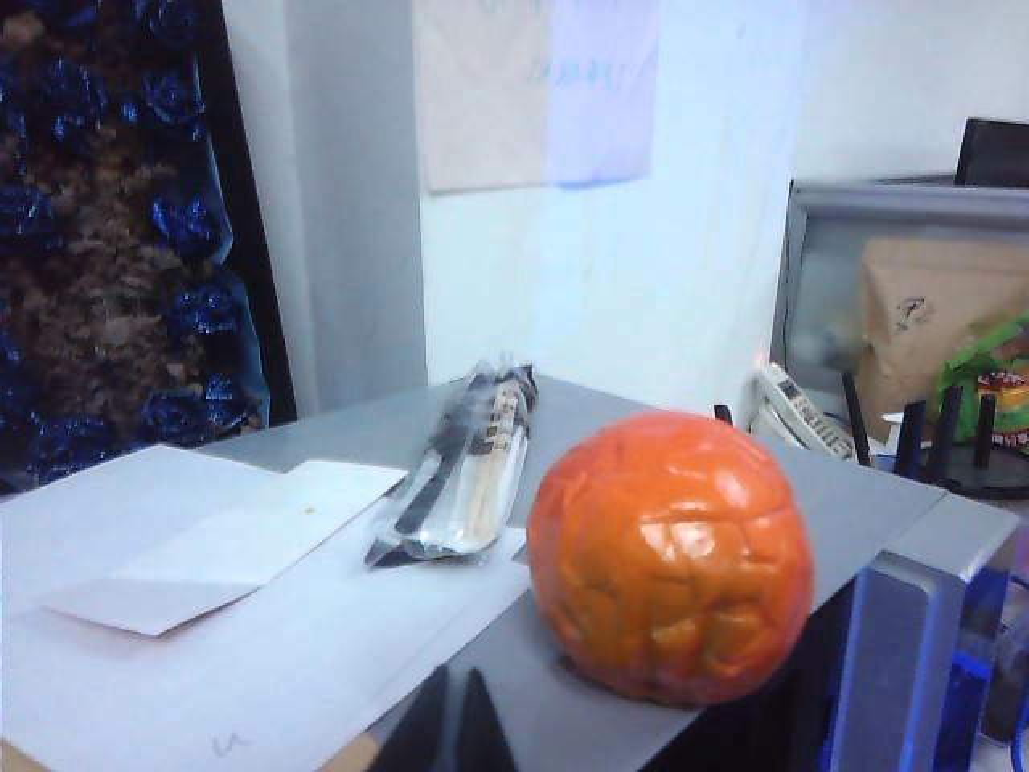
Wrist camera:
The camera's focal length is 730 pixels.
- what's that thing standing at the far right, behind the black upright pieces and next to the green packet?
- it looks like a brown paper bag with a small dark logo on it.
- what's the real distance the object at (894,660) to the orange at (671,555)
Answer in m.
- ~0.166 m
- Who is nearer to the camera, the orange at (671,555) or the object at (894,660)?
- the orange
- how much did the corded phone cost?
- can't tell from a photo
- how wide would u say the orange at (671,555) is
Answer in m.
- ~0.070 m
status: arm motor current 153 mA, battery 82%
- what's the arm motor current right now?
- 153 mA
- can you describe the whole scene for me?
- a shiny, wrinkled orange ball-like object sits on a grey surface beside some white papers and a clear plastic packet. there's a pale wall behind with a sheet of paper stuck on it, and a dark panel with shiny blue rose-like shapes on the left. over on the right there's a phone, a brown paper bag and a green packet.
